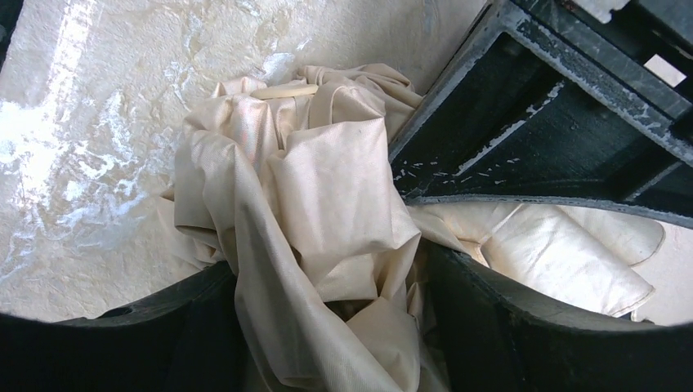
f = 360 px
> Which is at less depth: the spot at (113, 288) or the spot at (203, 142)? Answer in JSON.
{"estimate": "spot at (203, 142)"}
> Could you check if the spot at (196, 334) is closer to the camera than 3 cm? Answer in JSON.
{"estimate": false}
> Determine whether the spot at (329, 162) is located at a distance greater than 20 cm from the camera. Answer in JSON.
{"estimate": false}
> Which one is closer up, the spot at (396, 345) or the spot at (281, 49)? Answer in JSON.
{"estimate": "spot at (396, 345)"}
> How far does the spot at (203, 142) sit from the spot at (196, 334)? Use cm. Answer in JSON.
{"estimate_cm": 5.4}
> Say the depth of the spot at (324, 240). Use cm. Answer in JSON.
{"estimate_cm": 10.2}
> Report the point-to-point distance between the spot at (281, 49) and the spot at (324, 240). Use cm. Answer in JSON.
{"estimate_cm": 7.7}
